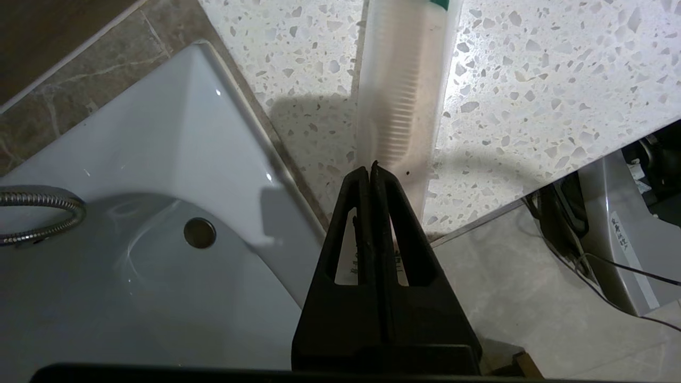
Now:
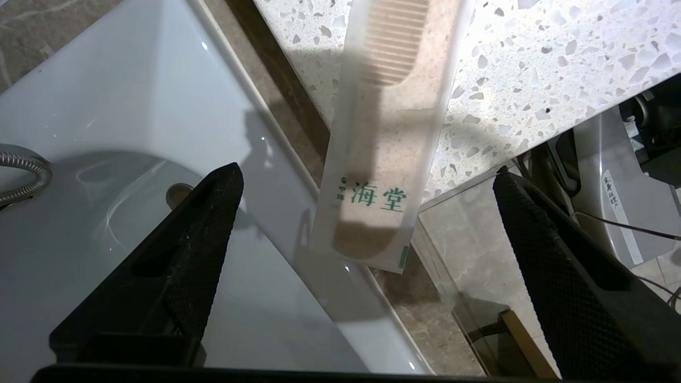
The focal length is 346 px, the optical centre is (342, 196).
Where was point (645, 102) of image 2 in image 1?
[649, 146]
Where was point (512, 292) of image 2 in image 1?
[525, 333]
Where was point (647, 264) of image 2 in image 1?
[668, 308]
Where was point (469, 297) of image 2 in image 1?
[481, 336]
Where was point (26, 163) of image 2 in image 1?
[66, 203]
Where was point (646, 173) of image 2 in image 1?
[655, 215]
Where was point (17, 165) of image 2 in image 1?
[58, 205]
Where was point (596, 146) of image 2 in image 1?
[602, 188]
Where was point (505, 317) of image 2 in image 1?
[520, 360]
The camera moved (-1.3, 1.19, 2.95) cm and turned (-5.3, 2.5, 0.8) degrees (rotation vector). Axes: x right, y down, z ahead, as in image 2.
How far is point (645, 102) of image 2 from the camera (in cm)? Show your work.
Same point in image 1: (649, 146)
Lens distortion: small
With the camera's turn undone = (649, 146) rotated by (5.3, -2.5, -0.8) degrees = (627, 111)
Parallax in x = 627 − 645 = -18 px
Pixels from centre = 627 − 342 = 285 px
Depth = (focal length × move right − pixels from centre × move ahead) ÷ parallax = (346 × (-1.3) − 285 × 2.95) ÷ (-18) = (-449.8 − 840.75) ÷ (-18) = -1290.55 ÷ (-18) = 71.7 cm
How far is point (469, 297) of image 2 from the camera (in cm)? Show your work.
Same point in image 1: (481, 336)
Lens distortion: small
With the camera's turn undone = (481, 336) rotated by (5.3, -2.5, -0.8) degrees = (461, 296)
Parallax in x = 461 − 469 = -8 px, too small to triangulate
Depth by eye ≈ 115.0 cm
